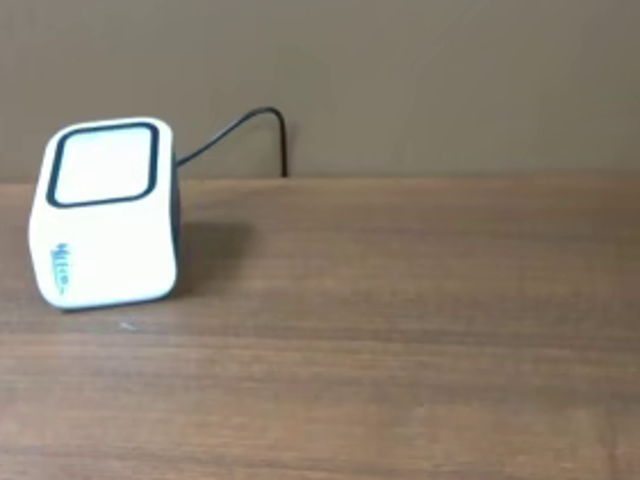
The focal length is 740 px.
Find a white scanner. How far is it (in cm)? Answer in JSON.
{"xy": [105, 208], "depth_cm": 46.7}
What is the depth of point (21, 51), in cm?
62.2
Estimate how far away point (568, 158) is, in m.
0.612
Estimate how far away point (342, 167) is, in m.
0.639
